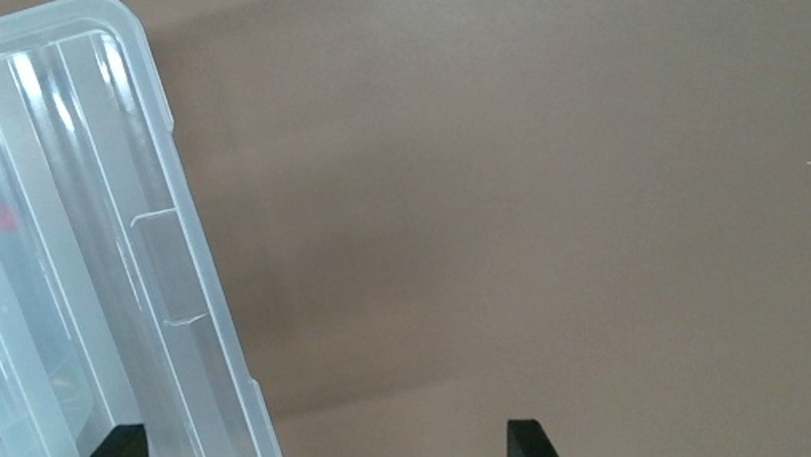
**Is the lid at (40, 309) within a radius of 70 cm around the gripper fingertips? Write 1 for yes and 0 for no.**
1

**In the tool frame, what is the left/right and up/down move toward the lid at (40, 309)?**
25.4 cm left, 6.1 cm down

